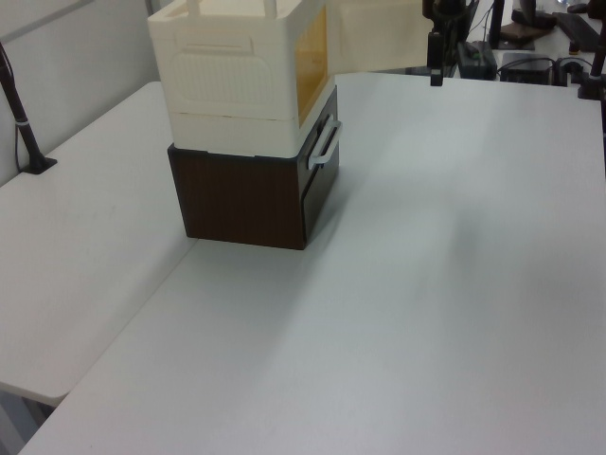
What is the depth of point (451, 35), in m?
1.022
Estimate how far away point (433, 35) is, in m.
0.991
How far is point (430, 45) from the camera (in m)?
0.999
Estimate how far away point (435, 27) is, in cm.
101.0
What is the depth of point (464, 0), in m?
0.988
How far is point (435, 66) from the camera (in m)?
1.016
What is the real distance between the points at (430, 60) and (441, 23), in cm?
6.4
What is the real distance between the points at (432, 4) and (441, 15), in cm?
2.5
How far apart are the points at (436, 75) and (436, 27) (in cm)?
8.2
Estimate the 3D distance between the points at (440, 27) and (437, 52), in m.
0.047
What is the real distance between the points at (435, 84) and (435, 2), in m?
0.143
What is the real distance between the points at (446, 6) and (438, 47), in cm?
6.9
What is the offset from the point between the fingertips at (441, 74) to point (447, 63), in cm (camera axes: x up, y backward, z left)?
2.8, -2.8, -1.8
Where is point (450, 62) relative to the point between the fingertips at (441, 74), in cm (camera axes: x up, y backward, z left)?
3.0, -2.3, -2.2
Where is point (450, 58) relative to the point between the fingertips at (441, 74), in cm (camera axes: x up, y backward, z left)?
3.6, -1.9, -2.1
